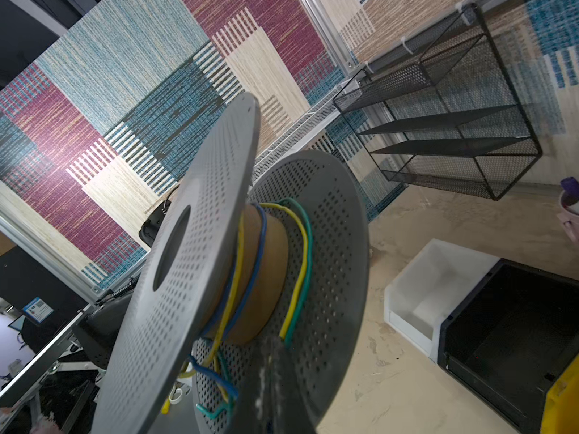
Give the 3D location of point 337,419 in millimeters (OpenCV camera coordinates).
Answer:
(86, 349, 464)

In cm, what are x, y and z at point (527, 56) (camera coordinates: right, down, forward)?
(40.2, -25.6, 44.9)

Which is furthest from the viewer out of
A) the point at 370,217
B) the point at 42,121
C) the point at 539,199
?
the point at 370,217

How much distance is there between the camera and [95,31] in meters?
0.588

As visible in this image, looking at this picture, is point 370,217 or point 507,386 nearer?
point 507,386

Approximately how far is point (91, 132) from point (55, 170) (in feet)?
0.461

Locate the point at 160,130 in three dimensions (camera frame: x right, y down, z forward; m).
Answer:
(-0.379, -0.235, 0.679)

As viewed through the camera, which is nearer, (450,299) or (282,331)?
(282,331)

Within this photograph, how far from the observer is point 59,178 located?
24.86 inches

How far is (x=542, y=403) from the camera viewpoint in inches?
11.28

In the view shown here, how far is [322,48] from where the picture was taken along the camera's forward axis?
2.506ft

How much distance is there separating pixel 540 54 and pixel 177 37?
77.8 centimetres

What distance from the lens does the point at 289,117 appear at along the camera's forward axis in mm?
778

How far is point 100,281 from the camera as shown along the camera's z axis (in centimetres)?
71.6

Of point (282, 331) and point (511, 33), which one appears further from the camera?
point (511, 33)

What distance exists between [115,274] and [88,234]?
0.456 feet

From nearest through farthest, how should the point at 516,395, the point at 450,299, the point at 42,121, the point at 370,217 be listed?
the point at 516,395, the point at 450,299, the point at 42,121, the point at 370,217

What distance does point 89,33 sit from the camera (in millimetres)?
584

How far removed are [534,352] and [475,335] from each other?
6.3cm

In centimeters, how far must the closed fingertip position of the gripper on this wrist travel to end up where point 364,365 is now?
49.8

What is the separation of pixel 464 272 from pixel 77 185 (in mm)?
970

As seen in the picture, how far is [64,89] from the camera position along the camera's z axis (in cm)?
59.3

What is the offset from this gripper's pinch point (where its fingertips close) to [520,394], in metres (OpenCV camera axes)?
(0.311, 0.169, 0.258)

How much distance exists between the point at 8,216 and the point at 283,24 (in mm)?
934

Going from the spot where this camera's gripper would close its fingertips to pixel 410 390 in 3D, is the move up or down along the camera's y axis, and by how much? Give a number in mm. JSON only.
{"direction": "down", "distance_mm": 221}

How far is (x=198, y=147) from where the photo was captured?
2.355 feet

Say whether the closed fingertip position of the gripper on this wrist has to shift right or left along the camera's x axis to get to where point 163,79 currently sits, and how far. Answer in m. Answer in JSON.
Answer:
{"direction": "left", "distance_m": 0.348}
